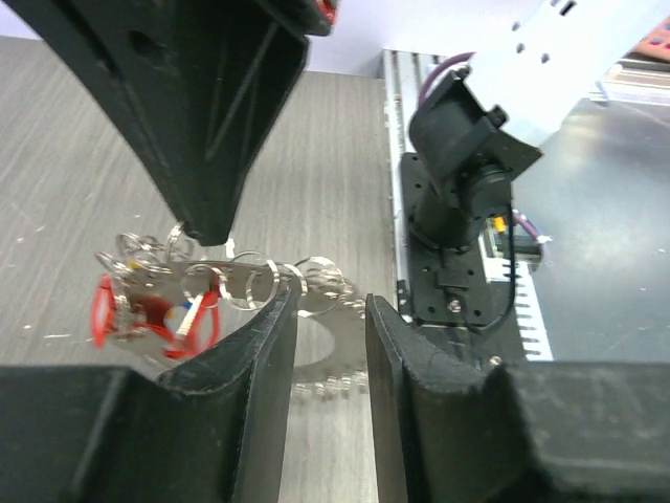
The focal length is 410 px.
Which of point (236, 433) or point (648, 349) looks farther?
point (648, 349)

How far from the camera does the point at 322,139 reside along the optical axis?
46.1cm

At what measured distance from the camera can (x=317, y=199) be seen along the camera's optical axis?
0.412m

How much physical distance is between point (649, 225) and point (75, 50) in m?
0.522

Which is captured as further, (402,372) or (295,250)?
(295,250)

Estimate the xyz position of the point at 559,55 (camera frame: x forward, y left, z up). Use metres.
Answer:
(0.233, -0.129, 0.114)

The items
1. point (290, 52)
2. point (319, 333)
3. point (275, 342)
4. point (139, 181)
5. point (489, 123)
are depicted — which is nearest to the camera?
point (275, 342)

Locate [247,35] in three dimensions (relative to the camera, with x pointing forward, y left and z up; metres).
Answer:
(0.119, 0.026, 0.064)

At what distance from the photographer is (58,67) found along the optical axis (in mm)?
484

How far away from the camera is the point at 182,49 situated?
9.4 centimetres

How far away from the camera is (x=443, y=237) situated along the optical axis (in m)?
0.363

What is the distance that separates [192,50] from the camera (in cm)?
9.9

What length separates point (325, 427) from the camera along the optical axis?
0.295 metres

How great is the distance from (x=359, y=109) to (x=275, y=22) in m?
0.396

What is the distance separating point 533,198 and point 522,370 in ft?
1.498

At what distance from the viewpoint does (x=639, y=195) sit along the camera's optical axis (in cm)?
45.9

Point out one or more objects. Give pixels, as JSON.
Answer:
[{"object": "keyring", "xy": [333, 372]}]

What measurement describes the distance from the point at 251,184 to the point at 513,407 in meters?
0.399
